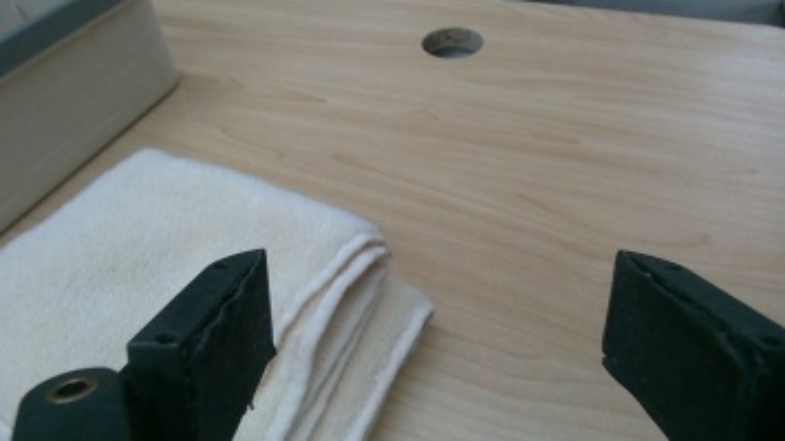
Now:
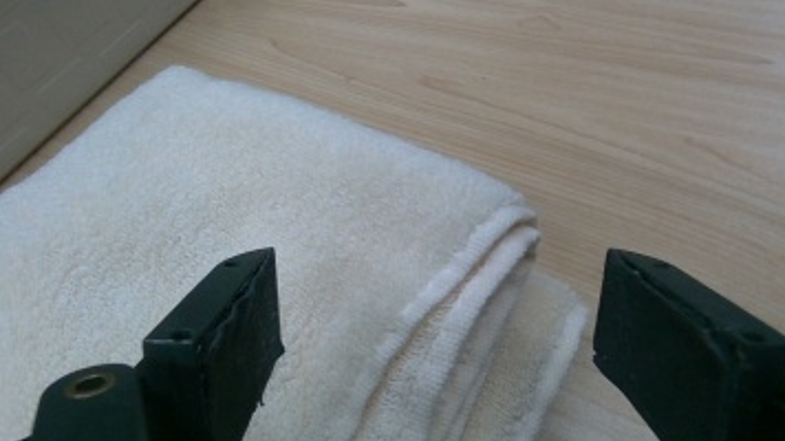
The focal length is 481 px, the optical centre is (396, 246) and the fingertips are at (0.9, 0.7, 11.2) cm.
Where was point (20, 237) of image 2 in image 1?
[35, 262]
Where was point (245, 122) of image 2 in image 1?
[196, 185]
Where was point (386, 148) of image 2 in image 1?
[290, 199]
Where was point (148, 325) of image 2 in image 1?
[125, 318]
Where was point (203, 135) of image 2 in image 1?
[167, 194]
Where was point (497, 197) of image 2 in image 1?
[356, 227]
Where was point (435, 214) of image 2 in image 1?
[317, 239]
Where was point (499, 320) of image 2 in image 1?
[362, 308]
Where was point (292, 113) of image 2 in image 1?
[229, 179]
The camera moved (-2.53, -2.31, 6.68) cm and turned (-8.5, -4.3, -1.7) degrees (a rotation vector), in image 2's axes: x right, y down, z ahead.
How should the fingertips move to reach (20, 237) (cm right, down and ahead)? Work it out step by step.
In image 1: (35, 262)
Lens distortion: small
With the camera's turn undone = (35, 262) rotated by (8.5, 4.3, 1.7) degrees = (87, 182)
Parallax in x = 87 - 20 = 67 px
Pixels from centre = 87 - 396 = -309 px
Depth = (focal length · move right - pixels from centre · move ahead) / parallax = (481 · (-2.53) - (-309) · 6.68) / 67 = (-1216.93 - (-2064.12)) / 67 = 847.19 / 67 = 12.6 cm
Right of the camera = (x - centre x) · depth / focal length = (20 - 396) · 12.6 / 481 = -9.8 cm
Down from the camera = (y - centre y) · depth / focal length = (237 - 246) · 12.6 / 481 = -0.2 cm
From the fingertips = (right, down, depth) - fingertips = (-9.8, -0.2, 12.6) - (0.9, 0.7, 11.2) = (-10.7, -0.9, 1.4) cm
Is that point where the fingertips would close? no
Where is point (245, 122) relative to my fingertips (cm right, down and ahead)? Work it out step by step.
In image 1: (196, 185)
Lens distortion: small
With the camera's turn undone = (196, 185) rotated by (8.5, 4.3, 1.7) degrees = (235, 108)
Parallax in y = 108 - 122 = -14 px
Pixels from centre = 108 - 246 = -138 px
Depth = (focal length · move down - pixels from centre · move ahead) / parallax = (481 · (-2.31) - (-138) · 6.68) / (-14) = (-1111.11 - (-921.84)) / (-14) = -189.27 / (-14) = 13.5 cm
Right of the camera = (x - centre x) · depth / focal length = (245 - 396) · 13.5 / 481 = -4.2 cm
Down from the camera = (y - centre y) · depth / focal length = (122 - 246) · 13.5 / 481 = -3.5 cm
From the fingertips = (right, down, depth) - fingertips = (-4.2, -3.5, 13.5) - (0.9, 0.7, 11.2) = (-5.1, -4.2, 2.3) cm
Is that point where the fingertips would close? no
